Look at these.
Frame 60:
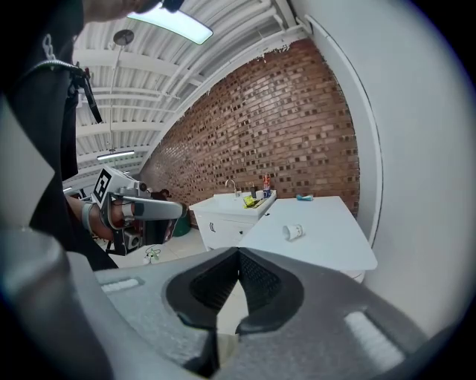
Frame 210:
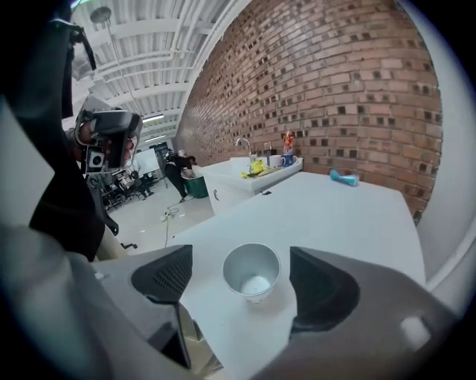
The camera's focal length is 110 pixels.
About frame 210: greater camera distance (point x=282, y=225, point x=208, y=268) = point x=282, y=225
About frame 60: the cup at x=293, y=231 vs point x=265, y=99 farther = point x=265, y=99
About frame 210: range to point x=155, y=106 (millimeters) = 2691
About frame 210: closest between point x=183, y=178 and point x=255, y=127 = point x=255, y=127
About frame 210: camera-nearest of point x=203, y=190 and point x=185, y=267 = point x=185, y=267
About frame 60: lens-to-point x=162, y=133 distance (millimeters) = 2539
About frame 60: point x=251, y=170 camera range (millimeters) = 1349
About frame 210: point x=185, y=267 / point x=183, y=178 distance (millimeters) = 2670
